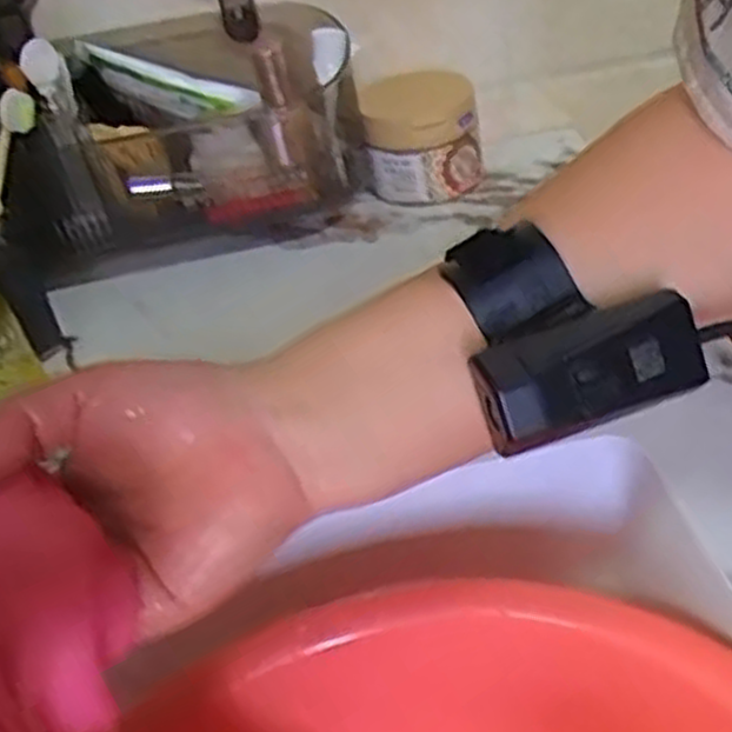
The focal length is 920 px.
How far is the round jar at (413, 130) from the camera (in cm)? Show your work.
Edges: (421, 70), (421, 207)
Actual span ≈ 11.3 cm
Span in the image = 207 − 70 = 137 px
Depth = focal length × actual span / span in the image = 920 × 11.3 / 137 = 75.9 cm
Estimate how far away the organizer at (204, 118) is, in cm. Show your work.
Edges: (46, 134), (359, 134)
Actual span ≈ 24.0 cm
Span in the image = 359 − 46 = 313 px
Depth = focal length × actual span / span in the image = 920 × 24.0 / 313 = 70.5 cm
